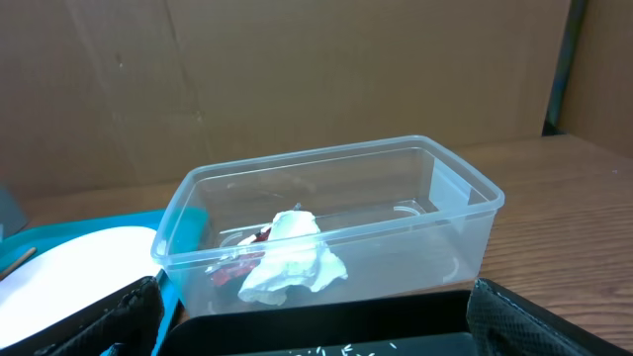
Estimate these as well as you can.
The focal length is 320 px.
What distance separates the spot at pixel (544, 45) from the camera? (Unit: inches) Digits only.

22.4

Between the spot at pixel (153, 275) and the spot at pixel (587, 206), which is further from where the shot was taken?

spot at pixel (587, 206)

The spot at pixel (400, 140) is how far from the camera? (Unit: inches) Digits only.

17.0

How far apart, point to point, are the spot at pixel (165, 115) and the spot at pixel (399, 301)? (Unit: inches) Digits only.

19.9

